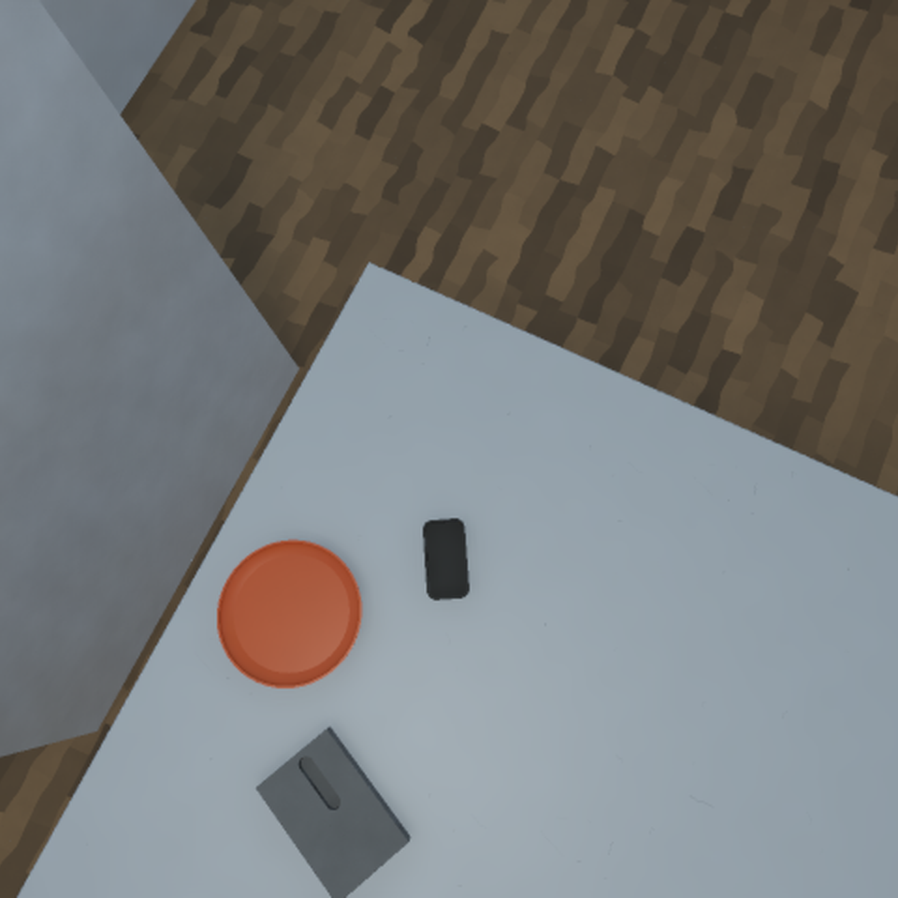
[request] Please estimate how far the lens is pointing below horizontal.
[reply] 77°
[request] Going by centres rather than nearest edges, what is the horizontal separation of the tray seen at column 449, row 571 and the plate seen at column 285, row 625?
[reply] 6.2 inches
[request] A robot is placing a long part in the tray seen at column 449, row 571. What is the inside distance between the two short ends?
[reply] 2.9 inches
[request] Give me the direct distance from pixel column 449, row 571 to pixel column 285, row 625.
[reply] 6.6 inches
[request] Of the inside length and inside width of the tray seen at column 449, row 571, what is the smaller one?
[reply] 1.4 inches
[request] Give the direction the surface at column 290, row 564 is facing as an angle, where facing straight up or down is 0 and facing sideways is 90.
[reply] 1°
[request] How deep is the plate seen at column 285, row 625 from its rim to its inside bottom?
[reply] 0.4 inches
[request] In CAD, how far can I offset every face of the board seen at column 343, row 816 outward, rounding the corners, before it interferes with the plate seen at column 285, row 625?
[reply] 1.7 inches
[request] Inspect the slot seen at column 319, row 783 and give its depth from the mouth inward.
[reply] 0.3 inches
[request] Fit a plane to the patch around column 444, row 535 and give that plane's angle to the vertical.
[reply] 90°
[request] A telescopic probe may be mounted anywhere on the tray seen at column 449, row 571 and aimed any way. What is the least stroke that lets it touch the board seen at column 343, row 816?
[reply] 5.9 inches
